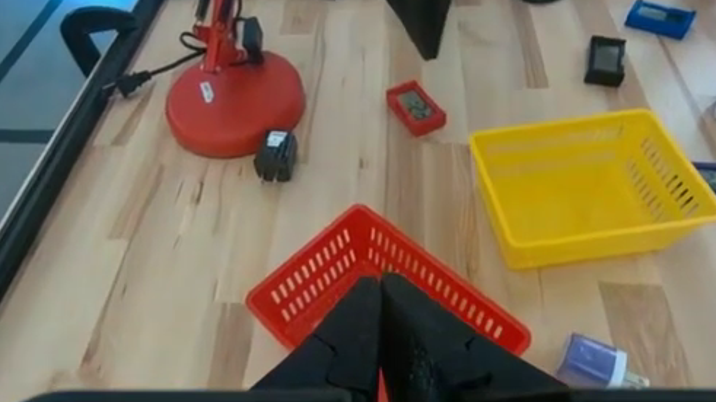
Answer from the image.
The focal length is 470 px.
The estimated depth of the surface at (709, 213) from the camera is 34.1 cm.
Comparing the surface at (260, 77) with the surface at (636, 187), the nearer to the camera is the surface at (636, 187).
The distance between the camera and the surface at (462, 168) comes out to 45.0 cm.
Seen from the camera, the surface at (321, 369) lies at a depth of 6.2 cm.
Of the two, the surface at (220, 257) and the surface at (134, 118), the one nearest the camera is the surface at (220, 257).
